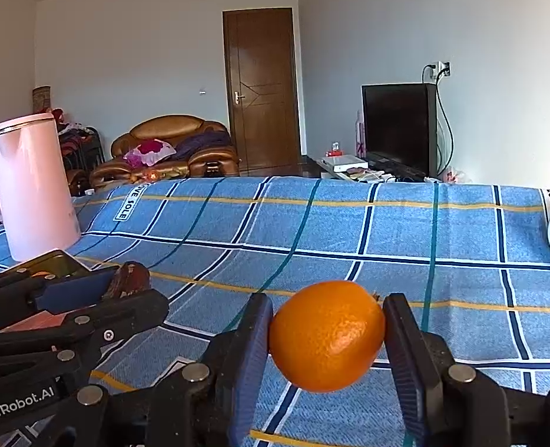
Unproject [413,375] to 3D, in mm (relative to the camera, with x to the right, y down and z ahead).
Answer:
(31, 36, 76)

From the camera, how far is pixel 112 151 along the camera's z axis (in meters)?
3.833

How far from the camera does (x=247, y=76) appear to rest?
425.3 centimetres

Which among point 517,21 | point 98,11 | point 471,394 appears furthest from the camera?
point 98,11

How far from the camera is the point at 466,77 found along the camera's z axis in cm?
134.8

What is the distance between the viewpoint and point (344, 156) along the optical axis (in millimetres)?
2451

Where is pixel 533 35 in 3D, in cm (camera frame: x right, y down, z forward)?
(88.9, -66.8, 90.1)

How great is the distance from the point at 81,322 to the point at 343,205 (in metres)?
0.354

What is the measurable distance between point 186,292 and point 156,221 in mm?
201

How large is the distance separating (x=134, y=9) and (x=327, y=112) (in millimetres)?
2763

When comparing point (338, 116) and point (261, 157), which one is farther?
point (261, 157)

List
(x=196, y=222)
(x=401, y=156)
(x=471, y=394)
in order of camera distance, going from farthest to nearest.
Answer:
(x=401, y=156) > (x=196, y=222) > (x=471, y=394)

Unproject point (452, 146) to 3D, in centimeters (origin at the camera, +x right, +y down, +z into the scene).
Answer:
(82.1, -35.7, 151.7)

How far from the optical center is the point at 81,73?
12.432 ft

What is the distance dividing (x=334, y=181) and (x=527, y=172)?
1081mm

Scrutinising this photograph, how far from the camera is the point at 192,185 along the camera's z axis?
0.549 metres

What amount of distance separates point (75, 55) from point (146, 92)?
114.9 cm

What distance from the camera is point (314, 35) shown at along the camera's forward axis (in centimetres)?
354.1

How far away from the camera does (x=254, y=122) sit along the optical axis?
4.444 metres

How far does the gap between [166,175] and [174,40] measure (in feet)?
6.513

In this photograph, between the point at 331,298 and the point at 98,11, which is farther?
the point at 98,11

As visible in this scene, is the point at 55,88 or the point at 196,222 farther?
the point at 55,88

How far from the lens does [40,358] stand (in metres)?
0.101
